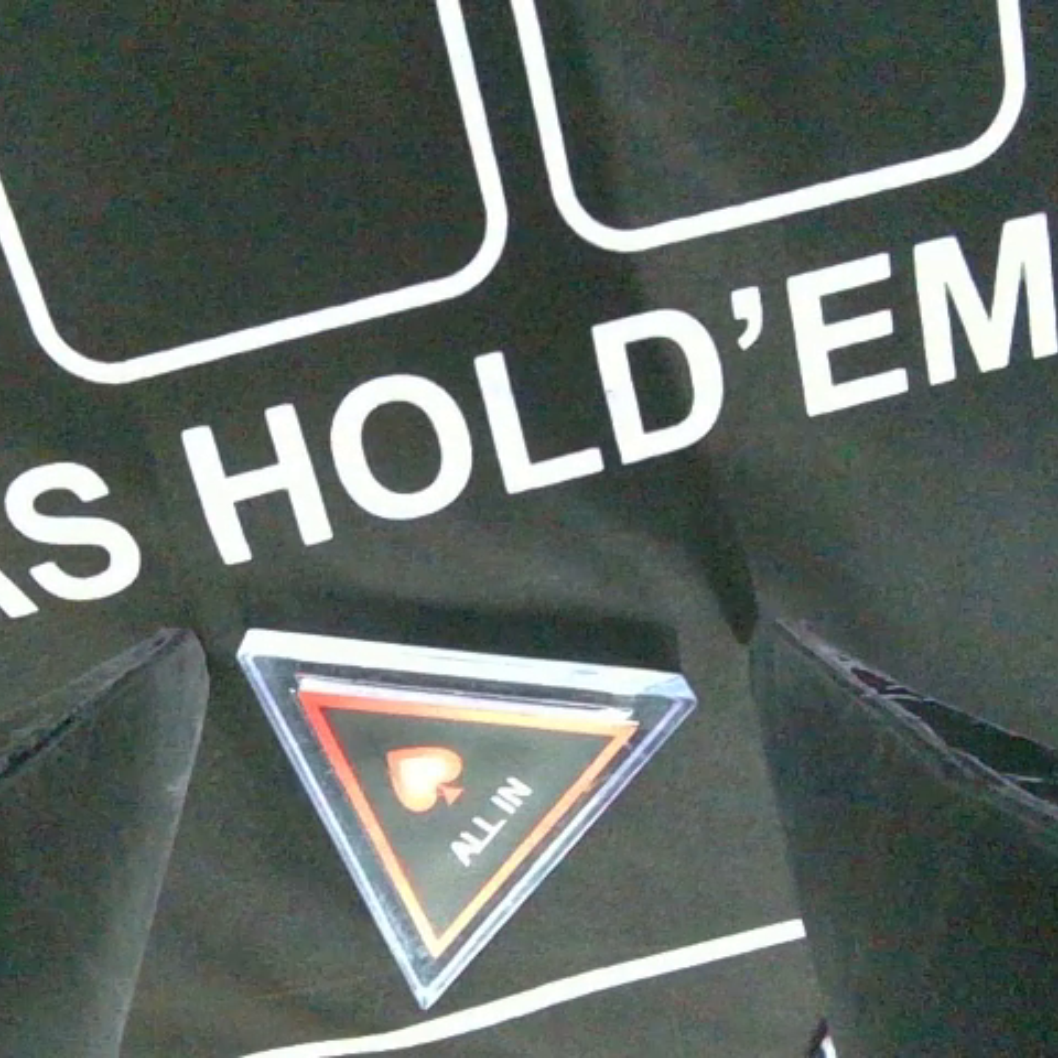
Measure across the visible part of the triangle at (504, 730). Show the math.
Real size ≈ 5.4 cm
Opposite edges: (326, 825), (622, 668)
Size in pixels = √((622 − 326)² + (825 − 668)²) = 335 px
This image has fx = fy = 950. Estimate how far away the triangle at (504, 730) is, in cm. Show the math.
Depth = focal length × real size ÷ size in pixels = 950 × 5.4 ÷ 335 = 15.3 cm
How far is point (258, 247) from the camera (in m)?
0.138
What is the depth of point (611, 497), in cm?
15.0
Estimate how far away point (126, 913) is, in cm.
11.5
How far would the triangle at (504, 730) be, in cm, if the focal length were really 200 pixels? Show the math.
Depth = focal length × real size ÷ size in pixels = 200 × 5.4 ÷ 335 = 3.2 cm
